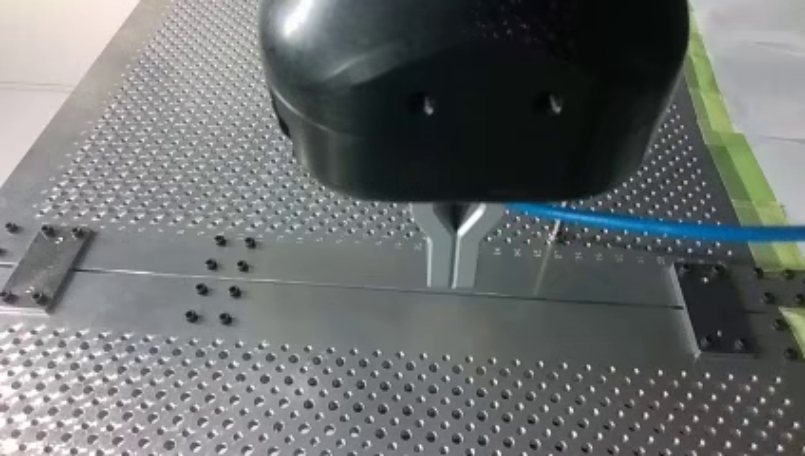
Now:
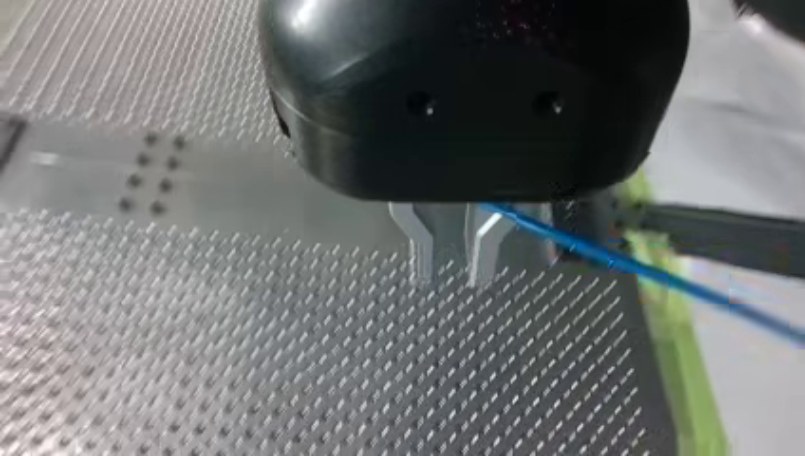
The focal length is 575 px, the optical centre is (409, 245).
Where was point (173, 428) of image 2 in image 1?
out of view
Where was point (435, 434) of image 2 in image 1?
out of view
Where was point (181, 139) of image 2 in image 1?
[252, 238]
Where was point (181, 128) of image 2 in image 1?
[251, 226]
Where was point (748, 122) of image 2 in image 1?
out of view
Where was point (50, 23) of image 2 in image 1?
[122, 133]
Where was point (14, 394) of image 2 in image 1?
out of view
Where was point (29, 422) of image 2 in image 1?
out of view
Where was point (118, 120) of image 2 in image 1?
[188, 222]
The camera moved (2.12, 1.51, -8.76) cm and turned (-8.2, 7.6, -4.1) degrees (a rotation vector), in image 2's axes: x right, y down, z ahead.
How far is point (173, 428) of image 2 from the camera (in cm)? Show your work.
Match in image 1: out of view, so can't triangulate
Depth by eye ≈ 47.3 cm
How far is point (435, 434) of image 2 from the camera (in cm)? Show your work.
Match in image 1: out of view, so can't triangulate
Depth by eye ≈ 50.5 cm
